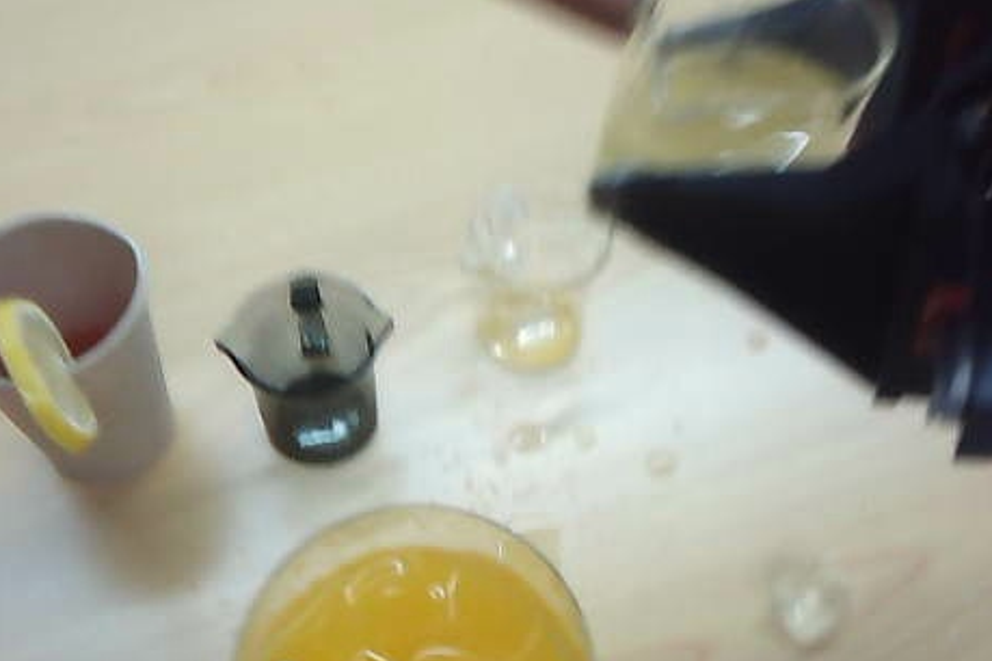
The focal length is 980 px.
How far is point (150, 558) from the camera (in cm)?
39.8
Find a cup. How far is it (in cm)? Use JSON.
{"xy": [65, 262], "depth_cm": 38.2}
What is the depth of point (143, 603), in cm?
38.7
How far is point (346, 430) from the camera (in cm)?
40.7
